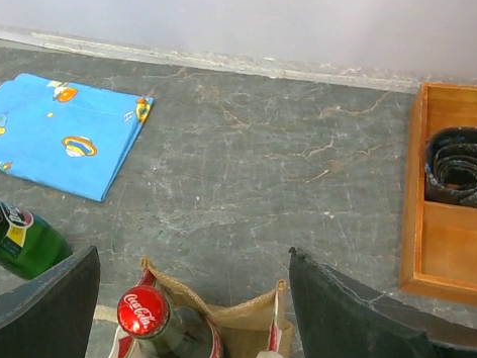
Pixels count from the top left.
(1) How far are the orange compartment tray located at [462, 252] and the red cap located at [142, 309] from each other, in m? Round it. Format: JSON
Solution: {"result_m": 0.39}
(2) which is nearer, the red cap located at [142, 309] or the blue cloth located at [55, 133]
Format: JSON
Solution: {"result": "red cap"}
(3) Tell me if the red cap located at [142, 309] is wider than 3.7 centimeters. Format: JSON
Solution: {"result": false}
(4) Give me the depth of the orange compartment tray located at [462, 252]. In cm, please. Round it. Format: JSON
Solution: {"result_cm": 43}
